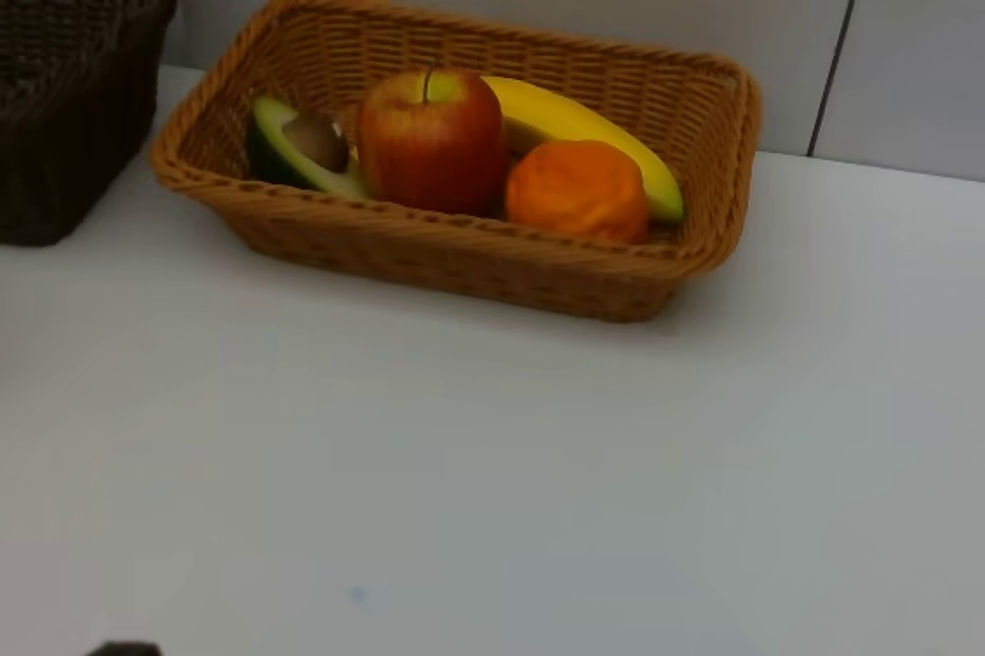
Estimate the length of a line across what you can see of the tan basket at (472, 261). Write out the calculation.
Actual size ~ 29.4 cm
Edge pixels: (178, 107), (746, 203)
Size in pixels = sqrt((746 - 178)**2 + (203 - 107)**2) = 576 px
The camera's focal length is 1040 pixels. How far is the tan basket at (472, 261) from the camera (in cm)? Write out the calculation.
Distance from the camera = focal length * actual size / size in pixels = 1040 * 29.4 / 576 = 53.1 cm
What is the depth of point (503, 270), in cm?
52.9
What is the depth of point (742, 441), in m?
0.51
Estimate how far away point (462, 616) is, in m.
0.43
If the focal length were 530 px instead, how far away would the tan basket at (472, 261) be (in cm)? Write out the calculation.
Distance from the camera = focal length * actual size / size in pixels = 530 * 29.4 / 576 = 27.1 cm
